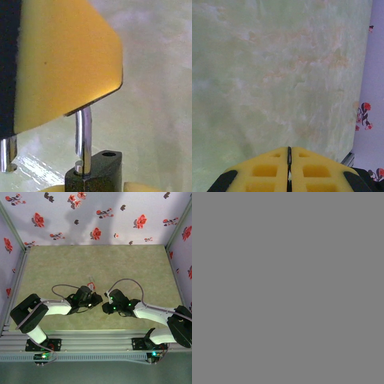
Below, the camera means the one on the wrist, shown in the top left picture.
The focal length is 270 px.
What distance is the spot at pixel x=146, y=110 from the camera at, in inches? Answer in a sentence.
The spot at pixel x=146, y=110 appears at a camera distance of 5.4 in.
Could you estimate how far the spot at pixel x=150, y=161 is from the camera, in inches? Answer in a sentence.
The camera's distance to the spot at pixel x=150, y=161 comes out to 5.3 in.
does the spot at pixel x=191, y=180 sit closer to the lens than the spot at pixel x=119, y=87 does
no
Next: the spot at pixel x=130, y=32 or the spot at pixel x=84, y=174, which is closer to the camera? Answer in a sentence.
In the depth comparison of the spot at pixel x=130, y=32 and the spot at pixel x=84, y=174, the closer one is the spot at pixel x=84, y=174.
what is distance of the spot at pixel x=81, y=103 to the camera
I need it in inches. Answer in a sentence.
The range from the camera to the spot at pixel x=81, y=103 is 2.5 in.
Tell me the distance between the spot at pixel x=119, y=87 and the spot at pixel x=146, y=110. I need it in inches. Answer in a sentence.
The direct distance between the spot at pixel x=119, y=87 and the spot at pixel x=146, y=110 works out to 2.4 in.
